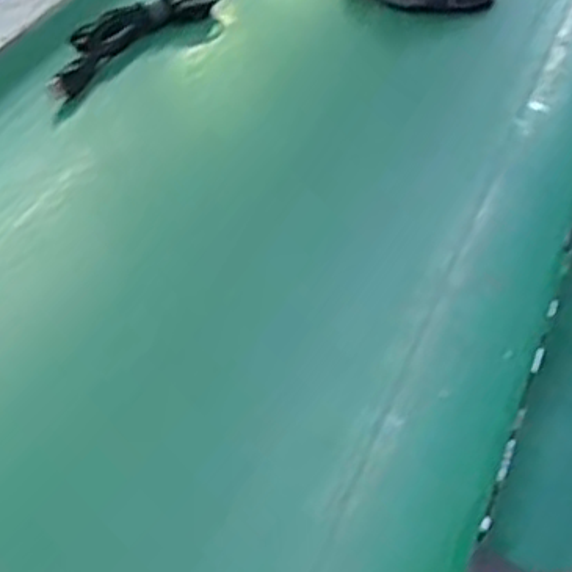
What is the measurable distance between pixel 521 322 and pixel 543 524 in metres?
0.115

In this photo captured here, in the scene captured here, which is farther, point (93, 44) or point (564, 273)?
point (93, 44)

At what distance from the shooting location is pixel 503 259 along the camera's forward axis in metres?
0.460

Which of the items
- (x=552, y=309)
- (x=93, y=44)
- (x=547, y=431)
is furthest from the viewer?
(x=93, y=44)

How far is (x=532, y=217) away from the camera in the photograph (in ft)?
1.571

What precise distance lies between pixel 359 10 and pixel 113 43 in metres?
0.186

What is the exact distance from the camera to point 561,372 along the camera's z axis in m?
0.422

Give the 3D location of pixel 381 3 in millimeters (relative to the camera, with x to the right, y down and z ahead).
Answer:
(69, -205, 657)

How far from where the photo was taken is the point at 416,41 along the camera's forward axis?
64.8cm

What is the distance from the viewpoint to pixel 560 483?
14.50 inches

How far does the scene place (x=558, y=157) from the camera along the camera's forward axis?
1.695 feet

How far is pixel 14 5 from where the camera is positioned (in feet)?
2.142

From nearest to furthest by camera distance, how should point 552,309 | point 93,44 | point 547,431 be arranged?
point 547,431 → point 552,309 → point 93,44

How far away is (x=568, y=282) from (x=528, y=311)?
31mm

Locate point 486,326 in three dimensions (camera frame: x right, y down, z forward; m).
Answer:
(0.094, 0.019, 0.431)

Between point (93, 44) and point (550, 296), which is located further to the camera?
point (93, 44)

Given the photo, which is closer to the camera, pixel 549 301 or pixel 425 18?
pixel 549 301

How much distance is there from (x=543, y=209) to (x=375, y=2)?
0.252 metres

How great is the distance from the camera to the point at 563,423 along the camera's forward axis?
0.397 metres

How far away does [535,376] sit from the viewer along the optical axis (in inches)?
16.59

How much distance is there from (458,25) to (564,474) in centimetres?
36.4

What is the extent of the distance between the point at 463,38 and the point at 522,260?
9.01 inches

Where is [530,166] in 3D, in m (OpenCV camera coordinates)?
(0.134, -0.066, 0.505)
